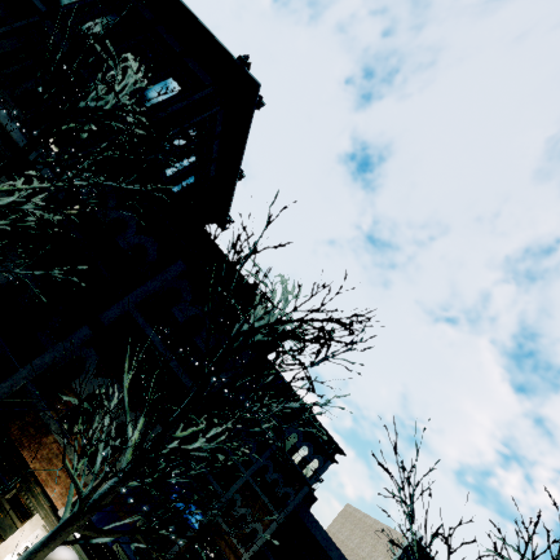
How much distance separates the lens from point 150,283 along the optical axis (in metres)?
11.1

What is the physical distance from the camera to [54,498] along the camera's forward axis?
9.63m

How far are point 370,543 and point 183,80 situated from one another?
3660cm

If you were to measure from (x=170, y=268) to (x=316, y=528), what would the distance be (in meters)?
23.7

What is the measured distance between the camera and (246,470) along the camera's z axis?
26181 mm

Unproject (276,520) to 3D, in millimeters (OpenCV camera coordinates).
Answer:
(-217, 12844, 24563)

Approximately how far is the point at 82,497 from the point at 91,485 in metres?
1.16

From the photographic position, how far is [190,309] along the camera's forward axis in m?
11.3

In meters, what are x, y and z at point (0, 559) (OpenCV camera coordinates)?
(-5.63, 5.50, 9.19)

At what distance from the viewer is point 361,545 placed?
3626cm

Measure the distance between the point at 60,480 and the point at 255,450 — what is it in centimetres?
1809

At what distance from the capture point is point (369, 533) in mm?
36741

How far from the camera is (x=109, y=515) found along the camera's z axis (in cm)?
977

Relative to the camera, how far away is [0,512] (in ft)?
31.3

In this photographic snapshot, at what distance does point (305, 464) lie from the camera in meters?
27.0

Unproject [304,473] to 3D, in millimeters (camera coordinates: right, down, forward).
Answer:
(1493, 11500, 26988)

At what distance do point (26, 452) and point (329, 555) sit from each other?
2416 cm
